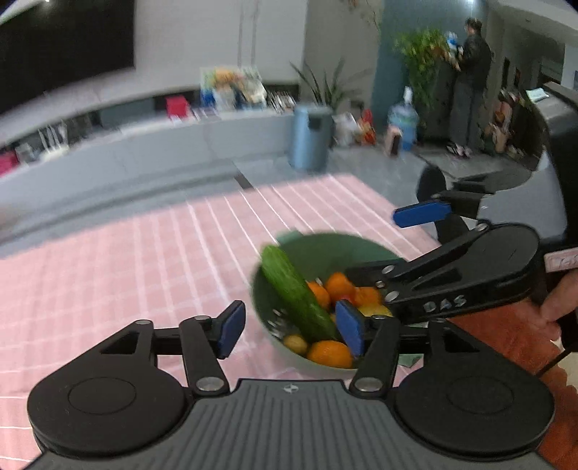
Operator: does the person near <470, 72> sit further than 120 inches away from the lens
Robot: No
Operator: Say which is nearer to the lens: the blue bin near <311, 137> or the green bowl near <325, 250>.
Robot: Of the blue bin near <311, 137> and the green bowl near <325, 250>, the camera is closer to the green bowl.
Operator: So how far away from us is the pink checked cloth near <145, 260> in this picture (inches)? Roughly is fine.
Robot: From the lens, the pink checked cloth near <145, 260> is about 15 inches away.
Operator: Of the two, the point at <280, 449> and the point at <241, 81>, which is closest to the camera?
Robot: Looking at the point at <280, 449> and the point at <241, 81>, the camera sits closer to the point at <280, 449>.
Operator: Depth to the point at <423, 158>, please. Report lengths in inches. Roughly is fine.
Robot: From the viewpoint of this photo, the point at <423, 158> is 82 inches away.
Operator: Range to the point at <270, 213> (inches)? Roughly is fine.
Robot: The range from the camera to the point at <270, 213> is 20 inches.
